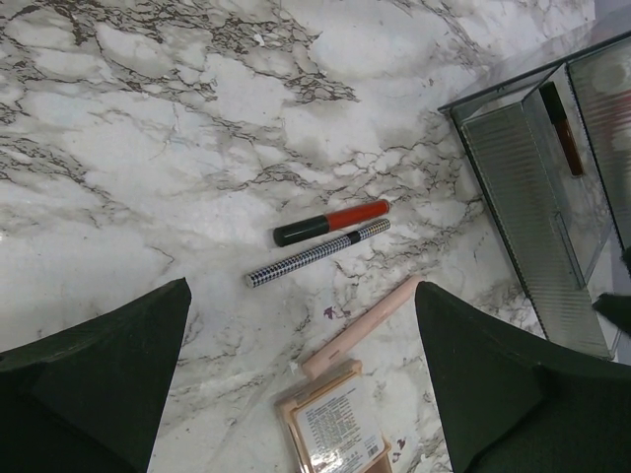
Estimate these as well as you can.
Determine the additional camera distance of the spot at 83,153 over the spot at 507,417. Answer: 11.8 cm
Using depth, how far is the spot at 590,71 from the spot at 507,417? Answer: 30.7 cm
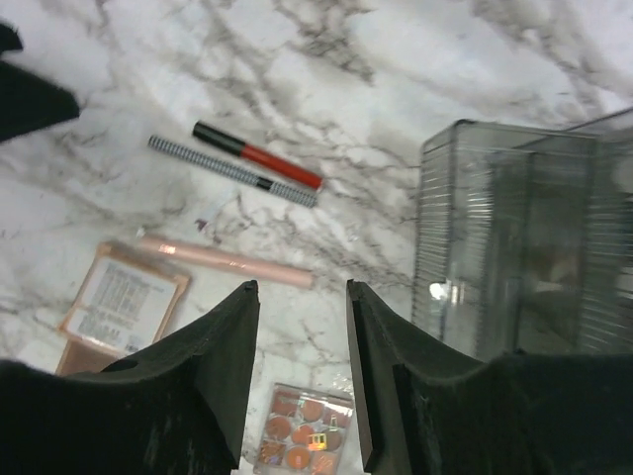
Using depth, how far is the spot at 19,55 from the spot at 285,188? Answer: 21.4 cm
